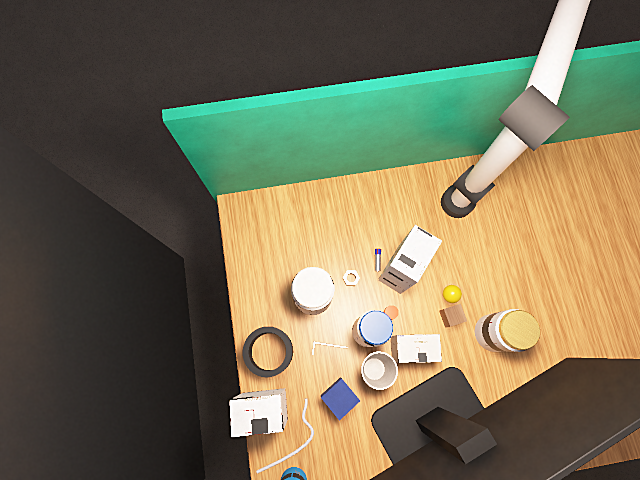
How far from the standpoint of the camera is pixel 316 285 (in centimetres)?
84.1

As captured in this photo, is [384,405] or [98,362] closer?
[98,362]

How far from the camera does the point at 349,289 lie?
0.98 m

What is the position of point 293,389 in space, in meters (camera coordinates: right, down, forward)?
(-0.055, 0.312, 0.927)

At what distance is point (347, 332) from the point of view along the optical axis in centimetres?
95.7

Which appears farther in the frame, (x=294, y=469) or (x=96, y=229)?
(x=96, y=229)

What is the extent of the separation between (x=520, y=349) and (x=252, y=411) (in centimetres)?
49.8

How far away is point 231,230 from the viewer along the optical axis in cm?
101.0

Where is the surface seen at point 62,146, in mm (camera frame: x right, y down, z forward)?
(-992, -360, 1711)

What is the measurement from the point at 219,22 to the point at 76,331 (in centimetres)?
151.2

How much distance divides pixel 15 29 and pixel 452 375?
6.973ft

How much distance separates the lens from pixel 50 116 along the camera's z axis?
1.74m

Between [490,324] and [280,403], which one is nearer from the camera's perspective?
[280,403]

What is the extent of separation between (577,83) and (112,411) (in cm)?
107.8

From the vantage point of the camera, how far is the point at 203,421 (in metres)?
1.47

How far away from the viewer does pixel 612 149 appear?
1.07 metres

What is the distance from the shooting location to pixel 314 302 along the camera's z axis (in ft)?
2.73
